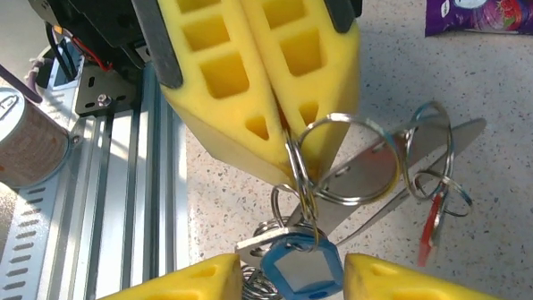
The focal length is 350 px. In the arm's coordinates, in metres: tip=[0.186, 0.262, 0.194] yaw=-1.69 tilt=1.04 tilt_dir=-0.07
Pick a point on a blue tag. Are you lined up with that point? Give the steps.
Blue tag: at (302, 276)
Going straight down, the gripper lands at: (296, 282)
Gap right in the image ≈ 0.002 m
Gap up in the image ≈ 0.002 m
Image right, in the arm's axes = (cos(yaw), sin(yaw)) = (cos(-1.69), sin(-1.69)) = (-0.119, -0.993)
Image up, in the arm's axes = (-sin(yaw), cos(yaw)) = (0.993, -0.119)
Move = gap right × image right + gap up × image up = 0.002 × (-0.119, -0.993) + 0.002 × (0.993, -0.119) = (0.002, -0.002) m
Goal = tip + move = (0.186, 0.262) + (0.002, -0.002) = (0.188, 0.260) m
Distance to move = √(0.002² + (-0.002)²) = 0.003 m
Lined up (within 0.02 m)? 0.003 < 0.02, so yes
